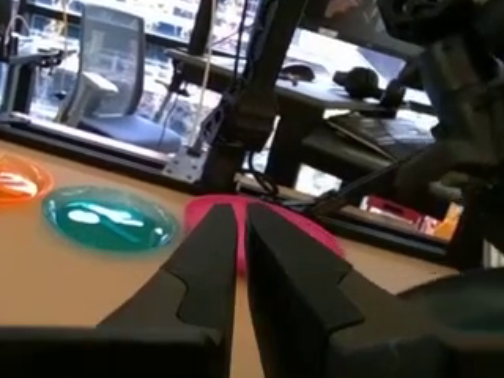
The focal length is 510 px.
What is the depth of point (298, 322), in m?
0.070
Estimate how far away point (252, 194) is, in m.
0.773
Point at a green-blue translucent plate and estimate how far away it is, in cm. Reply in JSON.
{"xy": [111, 218], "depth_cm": 59.4}
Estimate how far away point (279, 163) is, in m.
1.117
